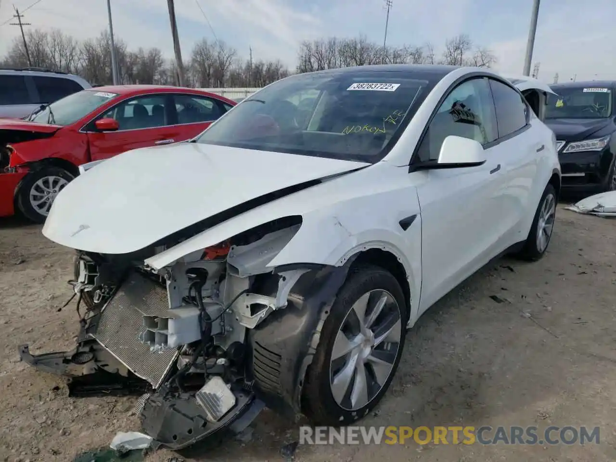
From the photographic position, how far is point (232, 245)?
2.10m

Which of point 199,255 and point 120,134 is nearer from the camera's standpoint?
point 199,255

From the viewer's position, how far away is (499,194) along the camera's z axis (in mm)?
3539

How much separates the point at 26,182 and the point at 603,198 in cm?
752

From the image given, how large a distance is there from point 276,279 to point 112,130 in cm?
481

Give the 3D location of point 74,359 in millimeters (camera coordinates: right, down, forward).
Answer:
(-1247, 686, 2645)

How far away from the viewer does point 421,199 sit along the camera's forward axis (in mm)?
2656

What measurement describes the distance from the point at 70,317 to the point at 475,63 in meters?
34.9

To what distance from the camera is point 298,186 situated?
230 centimetres

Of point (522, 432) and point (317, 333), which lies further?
point (522, 432)

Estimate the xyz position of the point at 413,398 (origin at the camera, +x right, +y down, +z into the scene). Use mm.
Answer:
(577, 916, 2701)

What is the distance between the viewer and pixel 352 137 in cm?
286

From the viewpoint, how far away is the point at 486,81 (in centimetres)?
376

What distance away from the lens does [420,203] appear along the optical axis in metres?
2.64

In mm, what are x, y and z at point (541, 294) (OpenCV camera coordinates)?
(1959, 535, 4145)

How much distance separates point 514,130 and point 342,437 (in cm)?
286

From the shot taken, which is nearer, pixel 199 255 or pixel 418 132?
pixel 199 255

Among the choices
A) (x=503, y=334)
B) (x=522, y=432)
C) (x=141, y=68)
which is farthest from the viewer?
(x=141, y=68)

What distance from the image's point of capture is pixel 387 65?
365cm

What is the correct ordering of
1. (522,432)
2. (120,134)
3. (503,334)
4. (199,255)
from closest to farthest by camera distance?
(199,255) → (522,432) → (503,334) → (120,134)

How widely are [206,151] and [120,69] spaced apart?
5777 cm

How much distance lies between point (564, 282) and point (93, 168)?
13.0 feet

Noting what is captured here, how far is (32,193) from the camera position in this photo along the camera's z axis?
5.77 meters
